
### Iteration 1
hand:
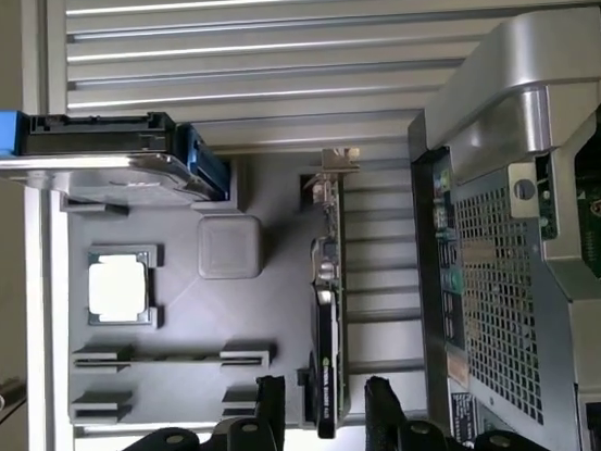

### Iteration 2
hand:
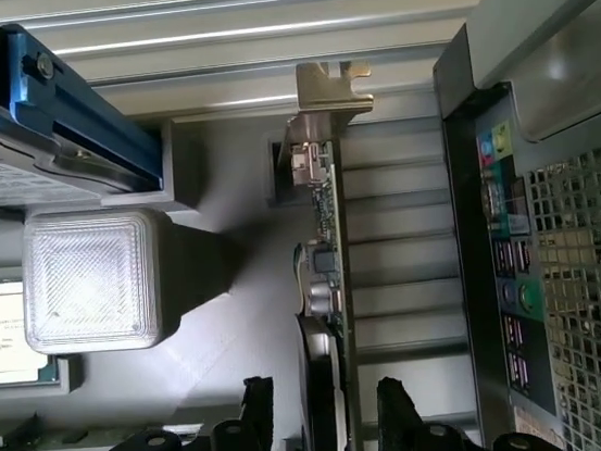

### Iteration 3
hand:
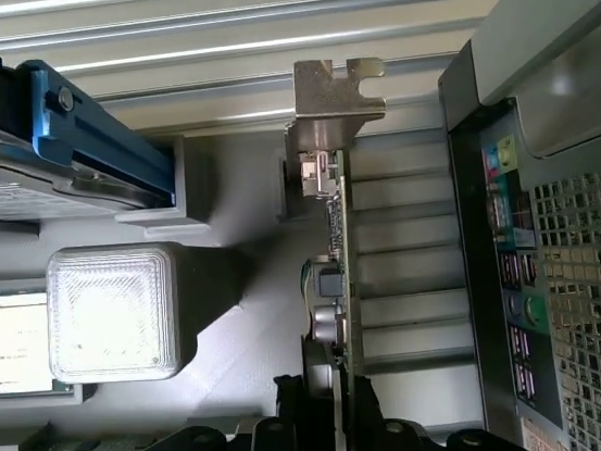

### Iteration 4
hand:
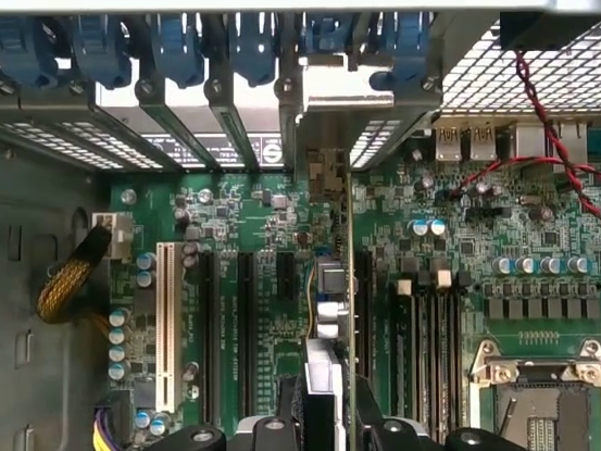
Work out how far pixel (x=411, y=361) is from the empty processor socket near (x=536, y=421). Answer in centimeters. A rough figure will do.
7 centimetres.

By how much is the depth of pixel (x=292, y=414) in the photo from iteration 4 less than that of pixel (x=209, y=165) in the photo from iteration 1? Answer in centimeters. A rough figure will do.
13 centimetres.

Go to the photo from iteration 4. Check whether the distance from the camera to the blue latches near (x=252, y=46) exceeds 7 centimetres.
Yes.

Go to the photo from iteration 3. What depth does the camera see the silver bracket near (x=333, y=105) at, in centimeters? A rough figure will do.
11 centimetres.

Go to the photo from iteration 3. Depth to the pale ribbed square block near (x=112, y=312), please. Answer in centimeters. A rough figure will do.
9 centimetres.

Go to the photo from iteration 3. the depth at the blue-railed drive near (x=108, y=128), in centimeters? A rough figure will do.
13 centimetres.

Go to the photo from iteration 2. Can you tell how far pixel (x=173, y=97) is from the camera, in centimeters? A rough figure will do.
24 centimetres.

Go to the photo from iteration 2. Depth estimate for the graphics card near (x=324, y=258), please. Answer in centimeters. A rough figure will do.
15 centimetres.

